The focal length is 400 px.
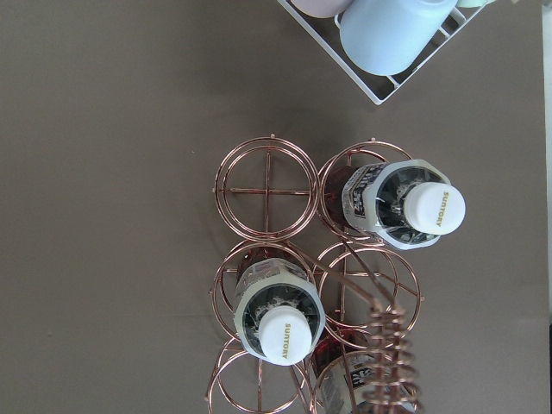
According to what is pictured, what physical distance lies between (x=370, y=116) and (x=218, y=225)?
0.207 metres

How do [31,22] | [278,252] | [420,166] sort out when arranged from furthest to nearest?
[31,22]
[278,252]
[420,166]

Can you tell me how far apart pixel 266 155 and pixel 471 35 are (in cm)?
26.4

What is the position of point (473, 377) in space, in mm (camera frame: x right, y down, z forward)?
(225, 191, 455)

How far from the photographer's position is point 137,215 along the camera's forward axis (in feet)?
1.449

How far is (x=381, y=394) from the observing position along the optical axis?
0.266 meters

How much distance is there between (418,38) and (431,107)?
0.142 meters

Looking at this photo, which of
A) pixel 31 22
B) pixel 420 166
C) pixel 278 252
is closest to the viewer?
pixel 420 166

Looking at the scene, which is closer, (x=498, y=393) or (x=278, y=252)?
(x=278, y=252)

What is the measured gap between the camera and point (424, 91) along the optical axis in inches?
17.51

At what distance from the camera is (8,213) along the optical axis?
43.8cm

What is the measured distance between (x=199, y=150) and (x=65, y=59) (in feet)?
0.574

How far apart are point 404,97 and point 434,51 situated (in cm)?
5.5

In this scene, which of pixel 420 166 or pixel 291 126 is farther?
pixel 291 126

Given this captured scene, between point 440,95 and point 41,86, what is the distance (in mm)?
437

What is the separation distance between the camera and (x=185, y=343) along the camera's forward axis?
447 millimetres

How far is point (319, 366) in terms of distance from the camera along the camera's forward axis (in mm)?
391

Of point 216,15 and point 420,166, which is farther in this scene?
point 216,15

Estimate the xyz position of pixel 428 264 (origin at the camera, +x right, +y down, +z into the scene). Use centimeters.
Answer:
(17.0, 6.2, 45.0)

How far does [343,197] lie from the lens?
337mm

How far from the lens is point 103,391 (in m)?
0.446

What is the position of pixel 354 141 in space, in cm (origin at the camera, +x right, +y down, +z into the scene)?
(8.6, -7.6, 44.5)

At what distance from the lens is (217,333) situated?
0.447 metres
